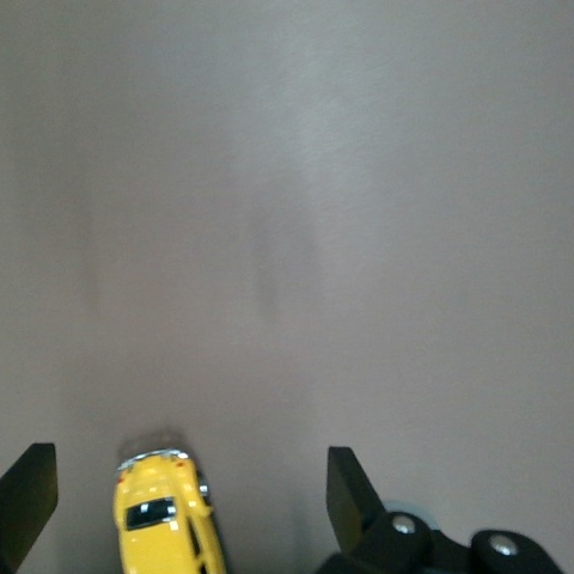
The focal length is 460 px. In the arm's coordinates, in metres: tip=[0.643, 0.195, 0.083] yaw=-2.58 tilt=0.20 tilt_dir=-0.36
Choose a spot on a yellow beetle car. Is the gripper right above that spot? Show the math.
Yellow beetle car: at (164, 511)
Spot straight below the gripper: (222, 410)
Error right in the image: about -0.025 m
Error up in the image: about -0.041 m
Image right, in the arm's axes = (cos(yaw), sin(yaw)) = (cos(-2.58), sin(-2.58)) = (-0.846, -0.533)
Image up, in the arm's axes = (-sin(yaw), cos(yaw)) = (0.533, -0.846)
Move = error right * image right + error up * image up = -0.025 * (-0.846, -0.533) + (-0.041) * (0.533, -0.846) = (-0.001, 0.048) m
New position = tip + move = (0.643, 0.195) + (-0.001, 0.048) = (0.642, 0.243) m
Distance to move = sqrt((-0.001)^2 + 0.048^2) = 0.048 m
Lined up (within 0.02 m)? 0.048 >= 0.02, so no
